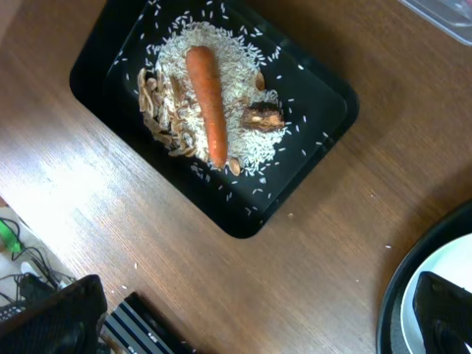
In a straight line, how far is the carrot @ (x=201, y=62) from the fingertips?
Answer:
About 275mm straight-line.
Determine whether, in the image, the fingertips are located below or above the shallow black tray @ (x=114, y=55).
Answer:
The fingertips appear below the shallow black tray @ (x=114, y=55) in the image.
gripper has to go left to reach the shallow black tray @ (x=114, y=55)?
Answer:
yes
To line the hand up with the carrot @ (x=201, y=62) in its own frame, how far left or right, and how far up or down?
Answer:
Go 62mm left and 36mm up.
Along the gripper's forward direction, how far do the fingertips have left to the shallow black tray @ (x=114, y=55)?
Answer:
324mm in the pointing direction.
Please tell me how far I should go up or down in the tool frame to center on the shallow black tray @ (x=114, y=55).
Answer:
A correction of 38mm up.
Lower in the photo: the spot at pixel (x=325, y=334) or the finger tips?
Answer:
In the photo, the spot at pixel (x=325, y=334) appears lower than the finger tips.
